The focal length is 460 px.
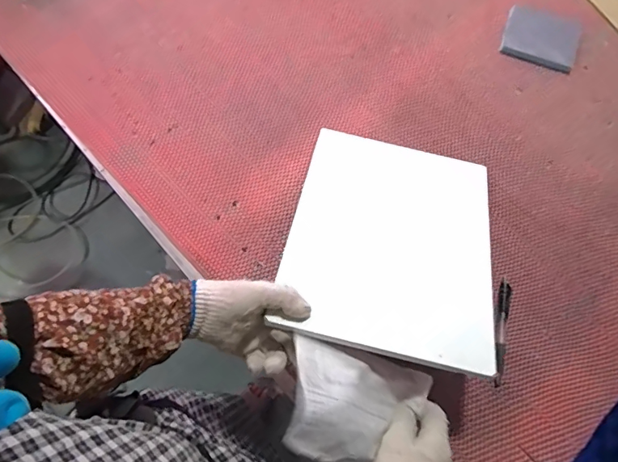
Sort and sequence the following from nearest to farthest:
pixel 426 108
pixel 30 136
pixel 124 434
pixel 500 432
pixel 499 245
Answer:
pixel 124 434
pixel 500 432
pixel 499 245
pixel 426 108
pixel 30 136

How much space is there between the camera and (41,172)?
54.06 inches

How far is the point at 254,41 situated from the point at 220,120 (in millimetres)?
156

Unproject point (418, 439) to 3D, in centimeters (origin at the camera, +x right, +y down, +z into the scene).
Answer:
(11.7, 22.3, 49.2)

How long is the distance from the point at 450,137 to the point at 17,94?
57.08 inches

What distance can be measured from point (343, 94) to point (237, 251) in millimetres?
298

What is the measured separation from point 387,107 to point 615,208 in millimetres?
363

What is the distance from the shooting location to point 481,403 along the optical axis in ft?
1.914

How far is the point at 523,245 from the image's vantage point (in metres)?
0.651

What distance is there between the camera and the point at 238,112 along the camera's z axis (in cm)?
71.4

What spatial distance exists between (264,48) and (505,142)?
0.410 m

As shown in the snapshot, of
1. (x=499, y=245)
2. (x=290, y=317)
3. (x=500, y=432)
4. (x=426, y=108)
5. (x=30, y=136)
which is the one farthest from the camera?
(x=30, y=136)

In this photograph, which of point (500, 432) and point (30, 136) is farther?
point (30, 136)

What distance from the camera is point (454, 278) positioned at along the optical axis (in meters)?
0.580

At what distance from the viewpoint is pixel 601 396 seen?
1.896 feet

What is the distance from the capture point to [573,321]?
2.012 feet

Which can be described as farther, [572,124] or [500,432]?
[572,124]

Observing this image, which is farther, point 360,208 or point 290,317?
point 360,208

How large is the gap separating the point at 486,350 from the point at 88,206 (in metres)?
1.219

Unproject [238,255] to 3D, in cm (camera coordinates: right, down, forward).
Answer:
(-9.9, 3.4, 64.3)

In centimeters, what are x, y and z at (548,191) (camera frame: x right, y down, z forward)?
(35.2, -5.8, 67.9)

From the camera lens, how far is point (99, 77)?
2.394ft

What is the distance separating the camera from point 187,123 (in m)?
0.707
